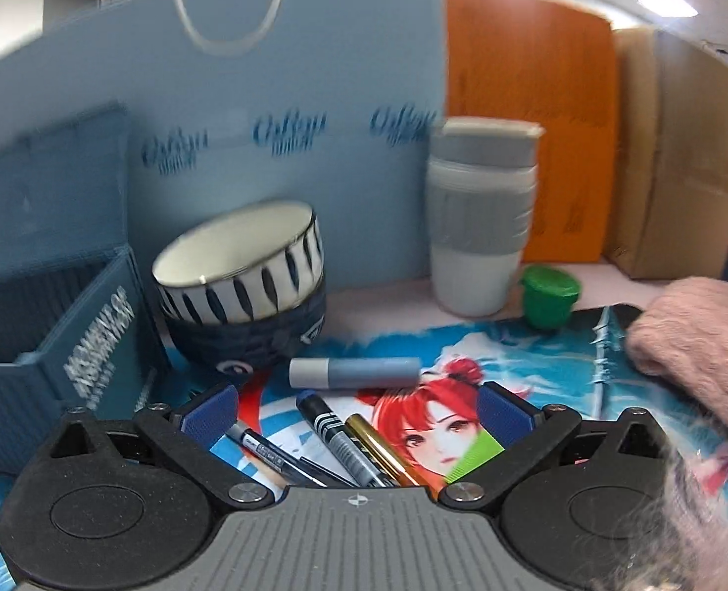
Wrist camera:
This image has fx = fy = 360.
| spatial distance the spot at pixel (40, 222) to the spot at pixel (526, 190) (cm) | 32.8 |
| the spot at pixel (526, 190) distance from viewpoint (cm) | 22.5 |
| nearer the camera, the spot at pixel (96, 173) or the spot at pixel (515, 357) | spot at pixel (96, 173) |
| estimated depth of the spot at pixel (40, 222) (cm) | 17.1 |
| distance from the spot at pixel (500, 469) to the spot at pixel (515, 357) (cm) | 18.6 |
